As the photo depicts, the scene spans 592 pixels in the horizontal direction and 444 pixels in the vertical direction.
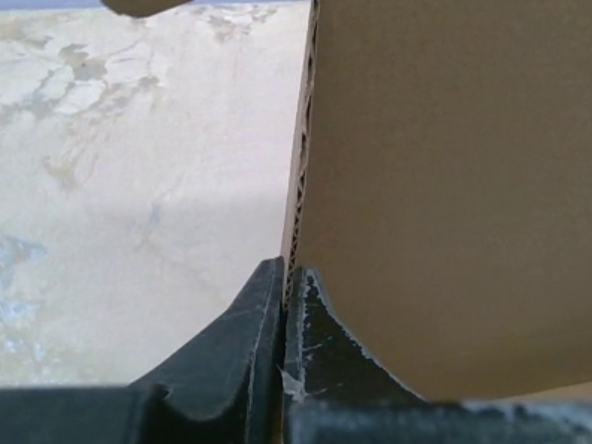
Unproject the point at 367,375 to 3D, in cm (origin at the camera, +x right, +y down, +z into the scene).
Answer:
(1.0, 2.1, 8.2)

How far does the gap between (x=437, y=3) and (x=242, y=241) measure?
0.844ft

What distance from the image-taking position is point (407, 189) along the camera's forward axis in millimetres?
171

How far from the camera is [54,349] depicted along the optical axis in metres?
0.311

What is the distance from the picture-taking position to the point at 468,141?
0.161m

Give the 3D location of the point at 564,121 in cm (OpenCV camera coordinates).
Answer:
(7.7, -2.9, 16.3)

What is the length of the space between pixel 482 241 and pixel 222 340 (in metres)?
0.129

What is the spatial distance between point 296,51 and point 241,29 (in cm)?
5.5

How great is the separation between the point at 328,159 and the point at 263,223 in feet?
0.739

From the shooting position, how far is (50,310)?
1.064ft

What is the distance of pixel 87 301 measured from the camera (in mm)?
330

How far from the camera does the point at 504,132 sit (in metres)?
0.161

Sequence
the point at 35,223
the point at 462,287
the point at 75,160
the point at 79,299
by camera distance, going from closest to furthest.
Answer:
the point at 462,287
the point at 79,299
the point at 35,223
the point at 75,160

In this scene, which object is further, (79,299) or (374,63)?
(79,299)

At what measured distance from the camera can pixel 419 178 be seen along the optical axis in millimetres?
169

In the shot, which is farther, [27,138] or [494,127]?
[27,138]

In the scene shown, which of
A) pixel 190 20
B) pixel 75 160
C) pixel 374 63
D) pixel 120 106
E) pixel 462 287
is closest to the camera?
pixel 374 63

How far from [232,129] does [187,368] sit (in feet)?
1.162

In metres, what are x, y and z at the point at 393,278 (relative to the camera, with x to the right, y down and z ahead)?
(0.035, 0.020, 0.206)

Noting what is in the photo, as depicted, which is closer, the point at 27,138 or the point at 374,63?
the point at 374,63

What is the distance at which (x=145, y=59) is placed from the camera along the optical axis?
1.520 feet

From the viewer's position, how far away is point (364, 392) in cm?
7.5

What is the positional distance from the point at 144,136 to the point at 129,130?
0.040 feet
